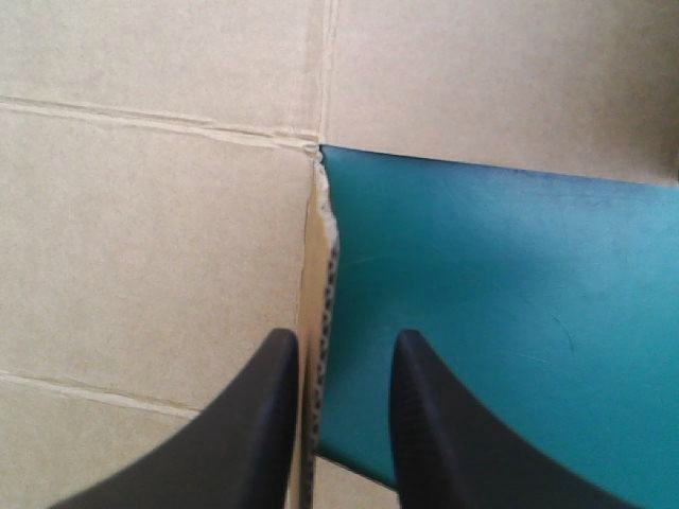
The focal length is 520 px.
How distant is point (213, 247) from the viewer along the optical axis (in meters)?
0.176

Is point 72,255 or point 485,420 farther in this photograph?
point 72,255

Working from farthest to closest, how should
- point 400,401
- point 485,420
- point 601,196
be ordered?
point 601,196, point 400,401, point 485,420

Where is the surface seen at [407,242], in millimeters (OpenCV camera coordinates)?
(22, 4, 166)

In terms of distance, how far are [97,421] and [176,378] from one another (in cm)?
3.7

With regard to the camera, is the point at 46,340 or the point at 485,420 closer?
the point at 485,420

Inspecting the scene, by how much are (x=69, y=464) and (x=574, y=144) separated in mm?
210

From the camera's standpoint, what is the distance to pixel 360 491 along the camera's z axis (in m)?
0.184

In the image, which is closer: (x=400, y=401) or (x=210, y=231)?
(x=400, y=401)

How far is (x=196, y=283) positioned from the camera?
0.588 feet

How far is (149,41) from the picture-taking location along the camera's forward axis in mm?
167

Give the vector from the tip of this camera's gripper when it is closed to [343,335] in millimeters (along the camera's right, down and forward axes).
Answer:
(0, 3, 53)

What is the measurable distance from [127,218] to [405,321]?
10.0 cm

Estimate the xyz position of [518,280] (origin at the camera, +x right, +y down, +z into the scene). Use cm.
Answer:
(5.6, 1.6, 16.3)

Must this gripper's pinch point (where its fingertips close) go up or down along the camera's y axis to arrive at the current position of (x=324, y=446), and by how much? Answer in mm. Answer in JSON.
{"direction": "down", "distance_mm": 44}

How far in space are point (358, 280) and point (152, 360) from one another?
8.0cm

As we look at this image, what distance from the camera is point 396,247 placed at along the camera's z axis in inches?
6.55

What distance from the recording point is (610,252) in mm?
157

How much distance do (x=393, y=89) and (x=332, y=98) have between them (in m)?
0.019

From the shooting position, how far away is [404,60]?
0.511 feet

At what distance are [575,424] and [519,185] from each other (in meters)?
0.079

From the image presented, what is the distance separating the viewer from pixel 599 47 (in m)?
0.147

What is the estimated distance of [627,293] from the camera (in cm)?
15.8

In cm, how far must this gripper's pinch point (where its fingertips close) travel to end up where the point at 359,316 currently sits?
5.1

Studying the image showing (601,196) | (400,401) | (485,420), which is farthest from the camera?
(601,196)

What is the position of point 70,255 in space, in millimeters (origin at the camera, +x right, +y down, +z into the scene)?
(-93, 9, 184)

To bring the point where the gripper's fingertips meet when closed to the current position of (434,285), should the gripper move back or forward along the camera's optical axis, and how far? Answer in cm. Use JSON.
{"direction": "forward", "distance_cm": 4.4}
